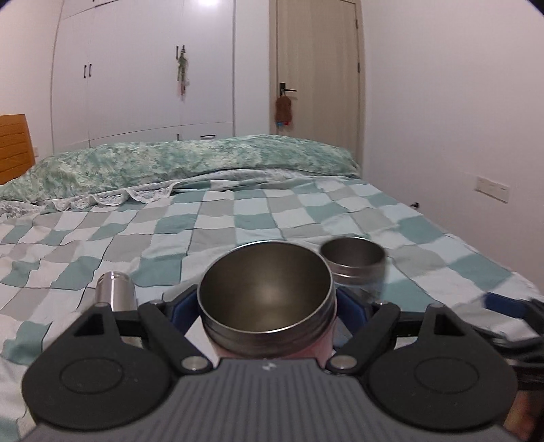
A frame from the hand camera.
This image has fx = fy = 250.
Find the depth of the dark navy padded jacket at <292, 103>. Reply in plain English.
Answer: I can't tell, because I don't see any dark navy padded jacket.
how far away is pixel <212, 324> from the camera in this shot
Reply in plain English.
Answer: The range from the camera to pixel <212, 324> is 11.2 cm.
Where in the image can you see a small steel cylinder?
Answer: <114, 287>
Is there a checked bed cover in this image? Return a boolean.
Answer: True
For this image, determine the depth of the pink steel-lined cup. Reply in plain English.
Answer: The pink steel-lined cup has a depth from the camera of 15.7 cm.
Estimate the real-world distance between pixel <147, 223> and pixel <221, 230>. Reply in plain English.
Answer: Measured point to point, pixel <147, 223> and pixel <221, 230> are 21.5 cm apart.
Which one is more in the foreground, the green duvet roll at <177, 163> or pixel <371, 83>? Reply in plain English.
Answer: Of the green duvet roll at <177, 163> and pixel <371, 83>, the one in front from the camera's view is the green duvet roll at <177, 163>.
